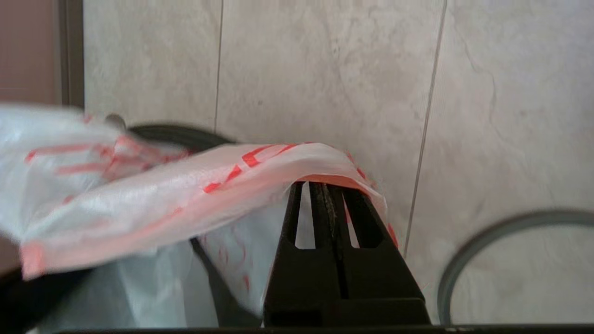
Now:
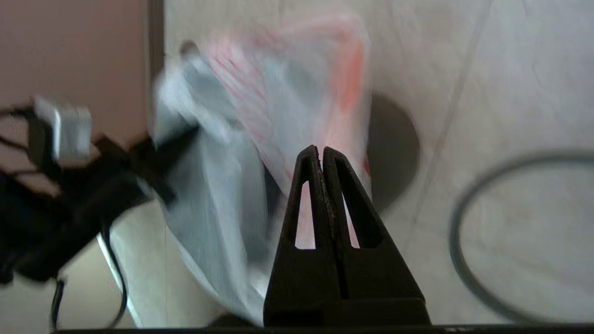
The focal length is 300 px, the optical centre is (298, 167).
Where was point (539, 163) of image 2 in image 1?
[520, 224]
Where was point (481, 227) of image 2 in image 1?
[472, 304]
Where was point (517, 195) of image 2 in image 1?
[504, 262]
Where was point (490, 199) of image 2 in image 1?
[476, 270]
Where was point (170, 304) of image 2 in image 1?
out of view
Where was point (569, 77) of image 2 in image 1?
[530, 131]
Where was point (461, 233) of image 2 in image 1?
[451, 313]
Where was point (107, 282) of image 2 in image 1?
out of view
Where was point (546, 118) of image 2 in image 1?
[518, 174]
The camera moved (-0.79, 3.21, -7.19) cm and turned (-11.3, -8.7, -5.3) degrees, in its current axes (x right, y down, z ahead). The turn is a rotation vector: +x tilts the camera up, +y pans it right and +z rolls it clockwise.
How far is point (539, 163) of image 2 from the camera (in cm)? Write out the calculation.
Match in image 1: (520, 224)
Lens distortion: small
With the camera's turn undone = (520, 224) rotated by (11.3, 8.7, 5.3) degrees = (588, 192)
Parallax in x = 588 - 539 = 49 px
Pixels from centre = 588 - 298 = 290 px
Depth = (focal length * move right - pixels from centre * move ahead) / parallax = (300 * (-0.79) - 290 * (-7.19)) / 49 = (-237 - (-2085.1)) / 49 = 1848.1 / 49 = 37.7 cm
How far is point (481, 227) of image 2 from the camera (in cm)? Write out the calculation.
Match in image 1: (472, 304)
Lens distortion: small
With the camera's turn undone = (472, 304) rotated by (11.3, 8.7, 5.3) degrees = (511, 265)
Parallax in y = 265 - 227 = 38 px
Pixels from centre = 265 - 167 = 98 px
Depth = (focal length * move down - pixels from centre * move ahead) / parallax = (300 * 3.21 - 98 * (-7.19)) / 38 = (963 - (-704.62)) / 38 = 1667.62 / 38 = 43.9 cm
